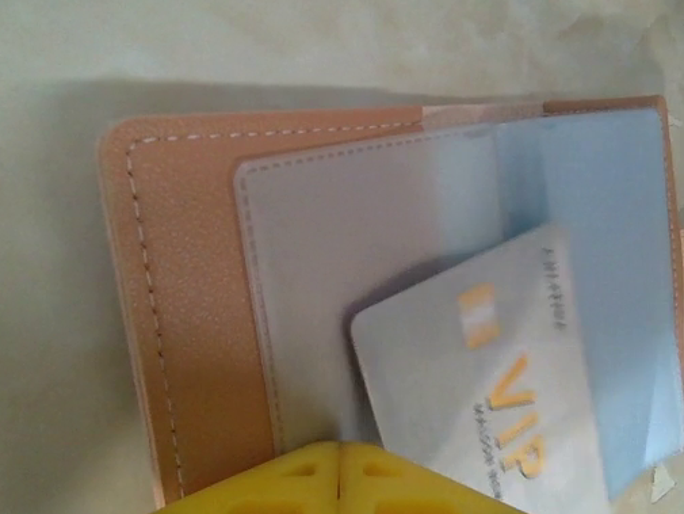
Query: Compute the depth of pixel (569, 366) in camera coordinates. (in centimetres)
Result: 11.3
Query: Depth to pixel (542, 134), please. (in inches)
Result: 4.4
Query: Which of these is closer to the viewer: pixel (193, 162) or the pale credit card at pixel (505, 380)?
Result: pixel (193, 162)
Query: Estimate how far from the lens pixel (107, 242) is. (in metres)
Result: 0.076
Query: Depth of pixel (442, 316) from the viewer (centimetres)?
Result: 9.4
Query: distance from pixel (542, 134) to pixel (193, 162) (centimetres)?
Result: 7.5
